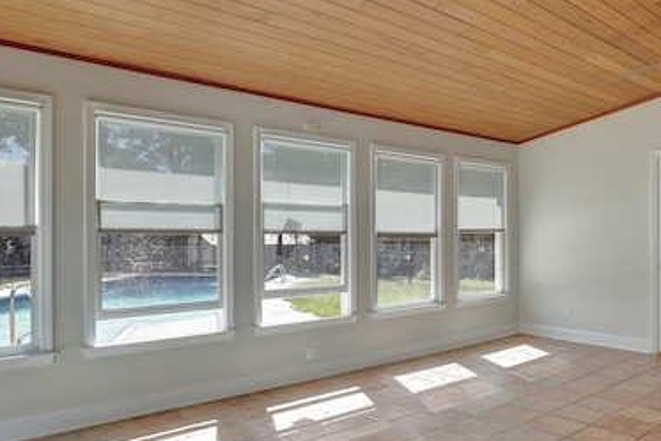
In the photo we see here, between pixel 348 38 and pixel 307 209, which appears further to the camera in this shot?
pixel 307 209

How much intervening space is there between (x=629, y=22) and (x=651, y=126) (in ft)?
7.41

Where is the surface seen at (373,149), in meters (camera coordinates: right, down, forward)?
(0.45, -0.71, 5.44)

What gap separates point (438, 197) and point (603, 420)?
3046 mm

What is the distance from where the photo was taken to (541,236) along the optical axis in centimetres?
663

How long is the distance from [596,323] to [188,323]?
4.59m

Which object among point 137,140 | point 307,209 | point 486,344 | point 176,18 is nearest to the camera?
point 176,18

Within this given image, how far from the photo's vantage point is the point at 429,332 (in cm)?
585

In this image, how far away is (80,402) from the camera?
3.84 meters

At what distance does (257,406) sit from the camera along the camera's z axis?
420cm

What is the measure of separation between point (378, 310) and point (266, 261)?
53.9 inches

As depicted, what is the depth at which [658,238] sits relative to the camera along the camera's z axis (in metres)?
5.50

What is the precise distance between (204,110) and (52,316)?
188 cm

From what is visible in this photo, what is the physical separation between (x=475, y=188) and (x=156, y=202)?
3866 millimetres

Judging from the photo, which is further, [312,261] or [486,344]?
[486,344]

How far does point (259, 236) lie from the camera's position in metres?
4.66

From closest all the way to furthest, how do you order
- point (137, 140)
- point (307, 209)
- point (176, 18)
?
point (176, 18) < point (137, 140) < point (307, 209)

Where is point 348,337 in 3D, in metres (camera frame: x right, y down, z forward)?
(0.19, 1.15, 5.20)

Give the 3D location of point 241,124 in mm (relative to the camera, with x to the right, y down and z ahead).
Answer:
(-724, -794, 4603)

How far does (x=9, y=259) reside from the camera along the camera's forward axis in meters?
3.72

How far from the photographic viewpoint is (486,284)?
661 cm

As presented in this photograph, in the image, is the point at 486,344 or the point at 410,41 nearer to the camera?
the point at 410,41

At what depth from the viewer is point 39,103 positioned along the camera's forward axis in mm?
3773
